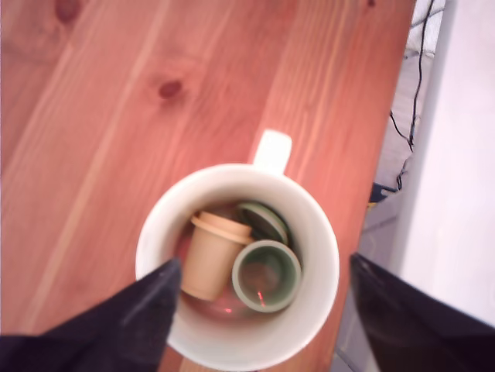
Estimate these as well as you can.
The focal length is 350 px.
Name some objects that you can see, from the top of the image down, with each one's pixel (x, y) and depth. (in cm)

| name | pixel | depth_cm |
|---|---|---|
| dark green lid | [265, 223] | 18.7 |
| orange toy cup | [216, 241] | 18.3 |
| white mug | [265, 341] | 15.3 |

